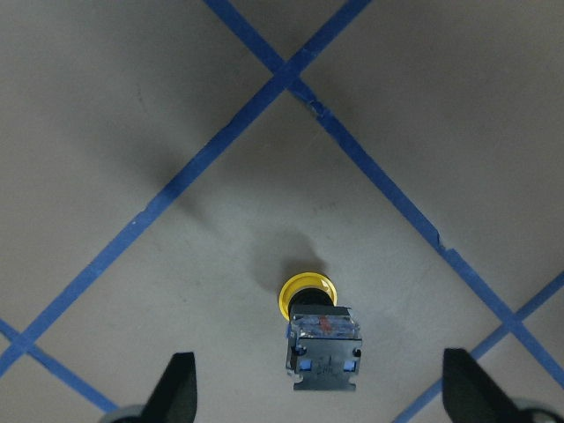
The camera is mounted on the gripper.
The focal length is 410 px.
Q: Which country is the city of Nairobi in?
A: Kenya
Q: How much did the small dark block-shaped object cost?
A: The photo can't show that.
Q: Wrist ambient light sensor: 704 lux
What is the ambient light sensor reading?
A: 704 lux
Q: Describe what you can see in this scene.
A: A grey surface is marked with crossing lines of blue tape. Near the lower middle there is a small dark block-shaped object next to a round piece with a yellow rim. Dark gripper fingers show at the lower left and lower right edges.
Q: More than 10 cm between the camera and the spot at [303, 279]? (yes/no)
A: yes
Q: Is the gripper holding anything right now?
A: No, the gripper's dark fingers are open and nothing is held between them.
